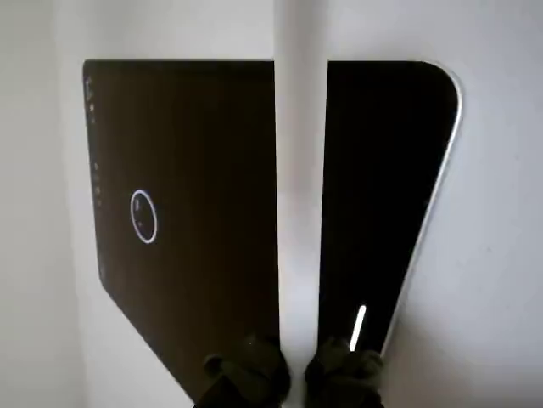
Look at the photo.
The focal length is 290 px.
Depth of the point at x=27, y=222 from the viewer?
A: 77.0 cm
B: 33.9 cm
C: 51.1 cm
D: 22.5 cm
B
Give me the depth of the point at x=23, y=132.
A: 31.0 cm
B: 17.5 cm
A
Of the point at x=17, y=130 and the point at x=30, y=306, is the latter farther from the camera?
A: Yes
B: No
A
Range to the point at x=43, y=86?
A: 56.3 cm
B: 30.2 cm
B
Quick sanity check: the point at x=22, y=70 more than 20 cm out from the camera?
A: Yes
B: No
A
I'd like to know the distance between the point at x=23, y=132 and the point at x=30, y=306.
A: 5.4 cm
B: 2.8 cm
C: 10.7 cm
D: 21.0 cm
D
